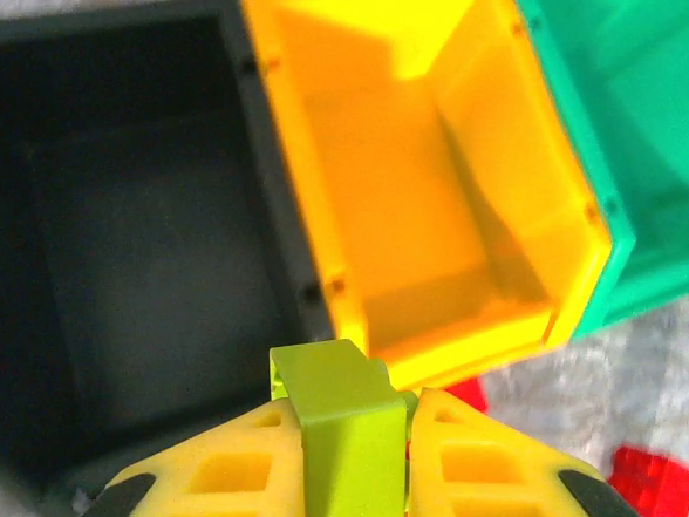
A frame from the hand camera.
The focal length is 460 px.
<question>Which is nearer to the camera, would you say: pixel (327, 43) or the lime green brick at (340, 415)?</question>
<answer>The lime green brick at (340, 415).</answer>
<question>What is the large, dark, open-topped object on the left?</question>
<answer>It is an empty-looking black bin.</answer>
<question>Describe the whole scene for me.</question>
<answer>A gripper with yellow fingers is holding a lime green block near some open bins. The bins are black, yellow-orange and green, and they sit side by side. A few red objects lie on a mottled grey surface nearby.</answer>
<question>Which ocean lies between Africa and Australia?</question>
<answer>The Indian Ocean</answer>
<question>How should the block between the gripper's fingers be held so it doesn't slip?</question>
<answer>Firmly, by its opposite flat sides.</answer>
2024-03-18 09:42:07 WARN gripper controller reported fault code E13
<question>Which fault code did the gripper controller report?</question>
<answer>E13</answer>
